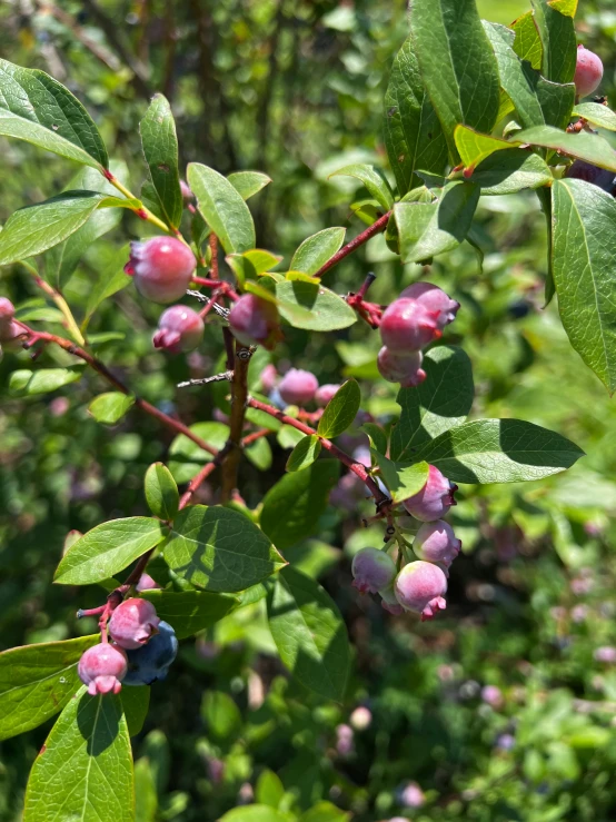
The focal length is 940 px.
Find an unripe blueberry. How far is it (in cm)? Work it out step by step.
Position in the image: (161, 268)
Opposite edges: (130, 247), (187, 286)
Size in pixels = sqrt((187 - 130)^2 + (286 - 247)^2) = 69 px
True size ≈ 1.2 cm
Distance from the camera = focal length * true size / size in pixels = 940 * 1.2 / 69 = 16.3 cm
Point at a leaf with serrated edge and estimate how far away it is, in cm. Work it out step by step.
Position in the image: (108, 550)
Opposite edges: (53, 578), (160, 523)
Size in pixels = sqrt((160 - 53)^2 + (578 - 523)^2) = 120 px
True size ≈ 2.4 cm
Distance from the camera = focal length * true size / size in pixels = 940 * 2.4 / 120 = 18.8 cm
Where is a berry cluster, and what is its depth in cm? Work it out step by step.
Position in the image: (413, 332)
Opposite edges: (389, 382), (434, 286)
Size in pixels = sqrt((434 - 389)^2 + (382 - 286)^2) = 106 px
True size ≈ 1.8 cm
Distance from the camera = focal length * true size / size in pixels = 940 * 1.8 / 106 = 16.0 cm
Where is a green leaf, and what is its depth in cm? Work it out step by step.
Position in the image: (498, 453)
Opposite edges: (416, 457), (583, 453)
Size in pixels = sqrt((583 - 416)^2 + (457 - 453)^2) = 167 px
True size ≈ 3.3 cm
Distance from the camera = focal length * true size / size in pixels = 940 * 3.3 / 167 = 18.6 cm
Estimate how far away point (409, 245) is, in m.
0.160
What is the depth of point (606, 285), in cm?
17.0
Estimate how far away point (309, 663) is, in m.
0.224
